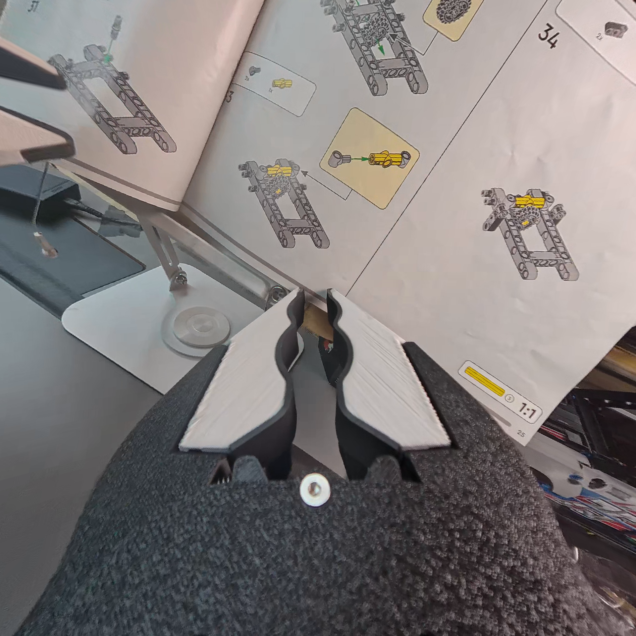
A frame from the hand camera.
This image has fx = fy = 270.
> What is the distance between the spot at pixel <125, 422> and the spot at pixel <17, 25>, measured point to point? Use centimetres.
25.8
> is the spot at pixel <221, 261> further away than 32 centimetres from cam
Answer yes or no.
no
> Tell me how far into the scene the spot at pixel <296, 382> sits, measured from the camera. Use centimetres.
32.1
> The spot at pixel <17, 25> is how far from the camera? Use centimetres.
14.0
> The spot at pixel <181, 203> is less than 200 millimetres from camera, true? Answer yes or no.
yes
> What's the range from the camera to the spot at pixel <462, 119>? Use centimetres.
12.8
